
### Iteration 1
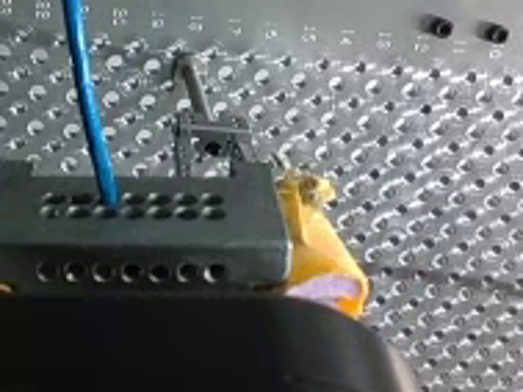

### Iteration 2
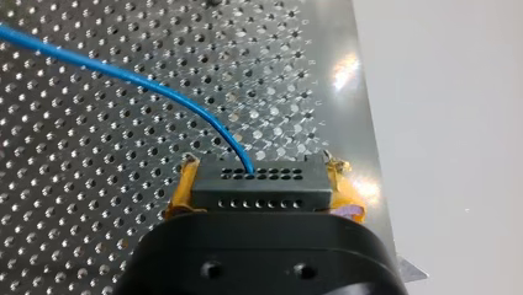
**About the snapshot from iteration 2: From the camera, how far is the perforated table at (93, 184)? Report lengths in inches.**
14.1

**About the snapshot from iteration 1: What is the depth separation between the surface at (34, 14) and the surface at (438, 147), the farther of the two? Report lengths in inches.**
2.7

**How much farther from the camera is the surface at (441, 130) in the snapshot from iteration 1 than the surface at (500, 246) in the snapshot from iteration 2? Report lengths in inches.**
4.3

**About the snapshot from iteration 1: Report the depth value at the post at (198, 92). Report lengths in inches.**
17.2

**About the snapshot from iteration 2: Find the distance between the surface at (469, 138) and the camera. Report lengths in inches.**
15.0

